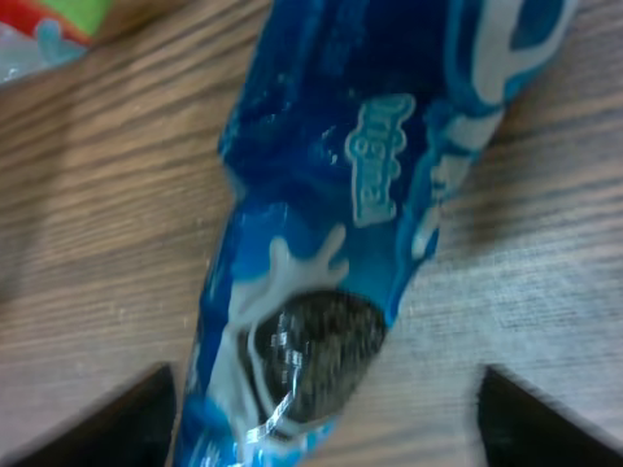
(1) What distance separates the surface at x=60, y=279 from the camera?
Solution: About 16.0 centimetres.
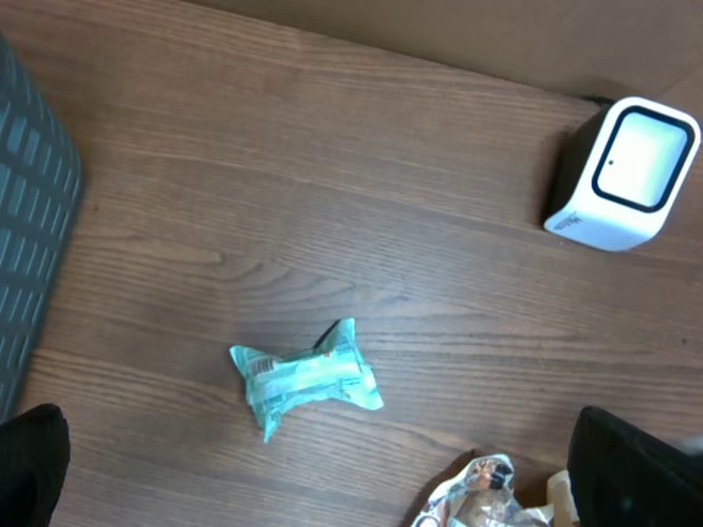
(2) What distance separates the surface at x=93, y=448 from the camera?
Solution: About 40.8 centimetres.
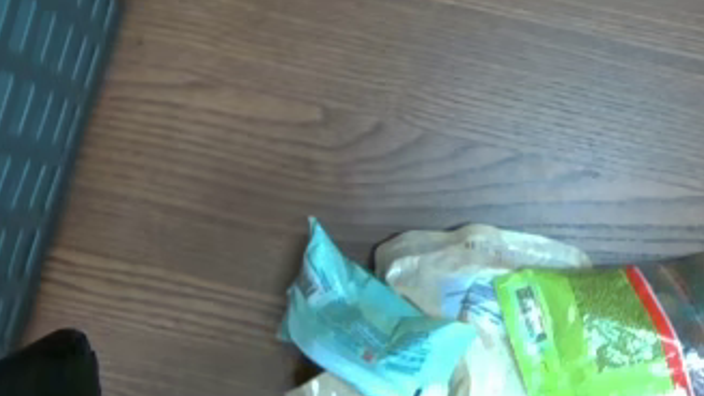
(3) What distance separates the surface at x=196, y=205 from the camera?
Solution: About 46.9 centimetres.
